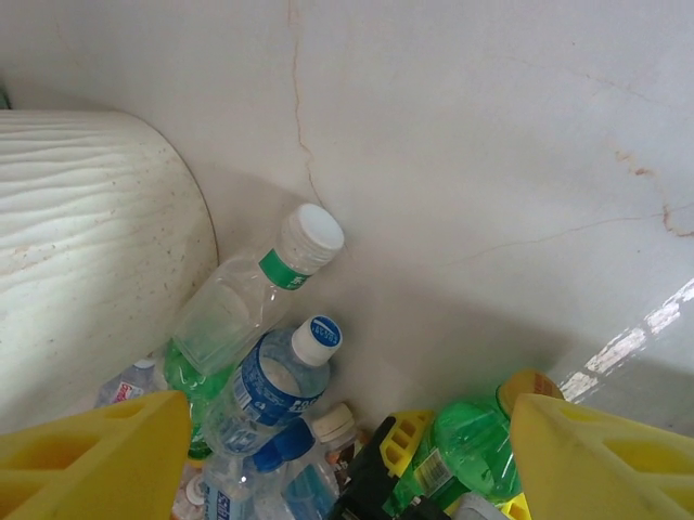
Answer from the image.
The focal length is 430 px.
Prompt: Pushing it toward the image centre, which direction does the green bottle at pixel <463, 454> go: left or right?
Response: left

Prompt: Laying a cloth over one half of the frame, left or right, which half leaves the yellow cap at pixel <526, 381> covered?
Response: right

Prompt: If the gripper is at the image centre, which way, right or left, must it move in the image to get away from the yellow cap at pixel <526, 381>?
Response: left

